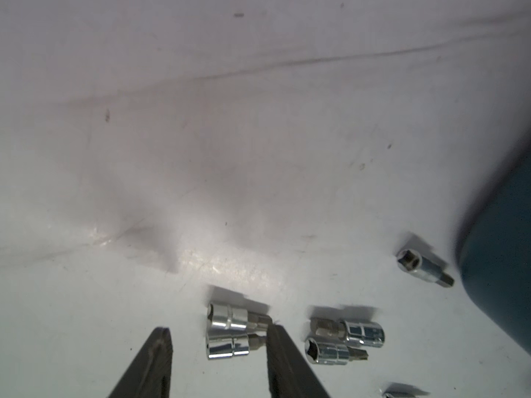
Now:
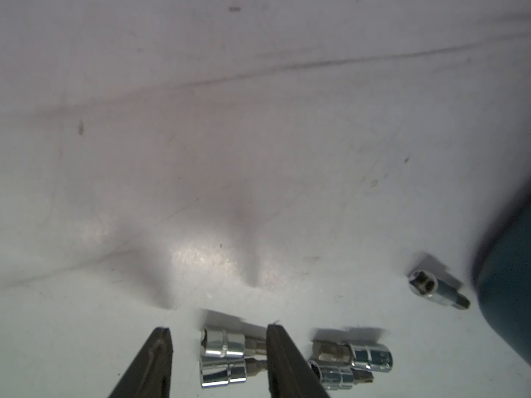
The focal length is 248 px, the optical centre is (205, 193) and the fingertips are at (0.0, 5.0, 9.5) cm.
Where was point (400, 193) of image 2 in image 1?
[385, 177]
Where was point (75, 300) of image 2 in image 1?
[95, 274]
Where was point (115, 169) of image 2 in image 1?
[134, 152]
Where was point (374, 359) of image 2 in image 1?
[367, 334]
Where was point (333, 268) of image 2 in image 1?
[327, 247]
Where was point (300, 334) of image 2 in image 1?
[298, 311]
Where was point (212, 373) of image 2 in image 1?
[218, 346]
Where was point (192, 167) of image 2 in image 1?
[201, 152]
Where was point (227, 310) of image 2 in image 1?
[231, 286]
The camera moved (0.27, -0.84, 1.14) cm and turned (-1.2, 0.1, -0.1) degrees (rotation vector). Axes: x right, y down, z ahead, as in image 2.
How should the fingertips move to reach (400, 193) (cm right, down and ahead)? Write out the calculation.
Match in image 1: (385, 177)
Lens distortion: small, but non-square pixels can throw off triangulation
Estimated depth ≈ 9.2 cm
Right of the camera = (x − centre x) × depth / focal length = (400 − 205) × 9.2 / 248 = 7.2 cm
Down from the camera = (y − centre y) × depth / focal length = (193 − 193) × 9.2 / 248 = 0.0 cm
Offset = (right, down, depth) − fingertips = (7.2, 0.0, 9.2) − (0.0, 5.0, 9.5) = (7.2, -5.0, -0.3) cm
Would closing now pinch that exact spot? no
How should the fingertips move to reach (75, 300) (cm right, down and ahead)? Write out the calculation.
Match in image 1: (95, 274)
Lens distortion: small
With the camera's turn undone = (95, 274) rotated by (1.2, -0.1, 0.1) degrees = (95, 268)
Disparity in y = 268 − 300 = -32 px
Pixels from centre = 268 − 193 = 75 px
Depth = (focal length × move down − pixels from centre × move ahead) / disparity = (248 × (-0.84) − 75 × 1.14) / (-32) = (-208.32 − 85.5) / (-32) = -293.82 / (-32) = 9.2 cm
Right of the camera ≈ -4.8 cm
Down from the camera ≈ 3.7 cm
Offset = (right, down, depth) − fingertips = (-4.8, 3.7, 9.2) − (0.0, 5.0, 9.5) = (-4.8, -1.3, -0.3) cm
Would closing now pinch that exact spot? maybe
